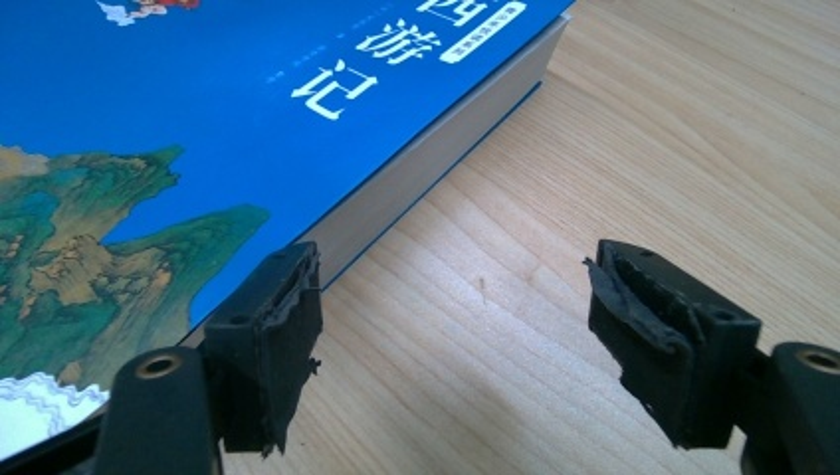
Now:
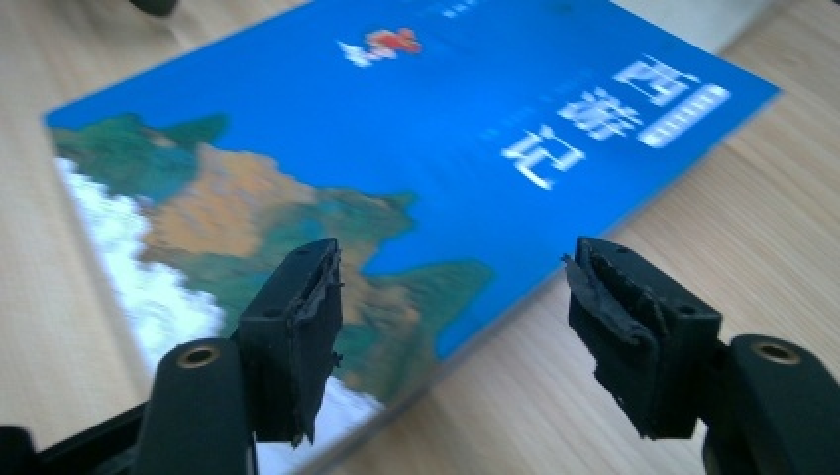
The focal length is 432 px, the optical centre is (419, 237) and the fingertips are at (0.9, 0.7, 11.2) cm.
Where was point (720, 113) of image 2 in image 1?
[517, 24]
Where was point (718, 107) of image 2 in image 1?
[514, 18]
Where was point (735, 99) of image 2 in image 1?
[532, 11]
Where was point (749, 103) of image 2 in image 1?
[547, 12]
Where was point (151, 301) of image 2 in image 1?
out of view
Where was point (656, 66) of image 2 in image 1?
out of view
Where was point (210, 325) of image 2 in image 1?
out of view
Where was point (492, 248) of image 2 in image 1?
[269, 189]
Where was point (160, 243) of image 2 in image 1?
out of view
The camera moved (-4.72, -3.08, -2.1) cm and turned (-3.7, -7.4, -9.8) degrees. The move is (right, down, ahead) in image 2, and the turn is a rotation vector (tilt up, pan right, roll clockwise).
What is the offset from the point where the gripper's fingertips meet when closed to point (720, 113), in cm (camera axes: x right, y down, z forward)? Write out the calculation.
Same point in image 1: (517, 24)
Lens distortion: small
Without the rotation = (517, 24) rotated by (3.7, 7.4, 9.8) degrees = (623, 4)
Parallax in y = 4 - 113 = -109 px
Pixels from centre = 4 - 237 = -233 px
Depth = (focal length * move down - pixels from centre * move ahead) / parallax = (432 * (-3.08) - (-233) * (-2.1)) / (-109) = (-1330.56 - 489.3) / (-109) = -1819.86 / (-109) = 16.7 cm
Right of the camera ~ 11.8 cm
Down from the camera ~ -4.8 cm
From the fingertips = (right, down, depth) - fingertips = (11.8, -4.8, 16.7) - (0.9, 0.7, 11.2) = (10.9, -5.5, 5.5) cm
Between the fingers? no
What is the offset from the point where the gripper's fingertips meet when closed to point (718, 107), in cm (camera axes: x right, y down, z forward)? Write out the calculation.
Same point in image 1: (514, 18)
Lens distortion: small
Without the rotation = (514, 18) rotated by (3.7, 7.4, 9.8) degrees = (621, -3)
Parallax in y = -3 - 107 = -110 px
Pixels from centre = -3 - 237 = -240 px
Depth = (focal length * move down - pixels from centre * move ahead) / parallax = (432 * (-3.08) - (-240) * (-2.1)) / (-110) = (-1330.56 - 504) / (-110) = -1834.56 / (-110) = 16.7 cm
Right of the camera = (x - centre x) * depth / focal length = (718 - 419) * 16.7 / 432 = 11.6 cm
Down from the camera = (y - centre y) * depth / focal length = (107 - 237) * 16.7 / 432 = -5.0 cm
From the fingertips = (right, down, depth) - fingertips = (11.6, -5.0, 16.7) - (0.9, 0.7, 11.2) = (10.7, -5.7, 5.5) cm
Between the fingers? no
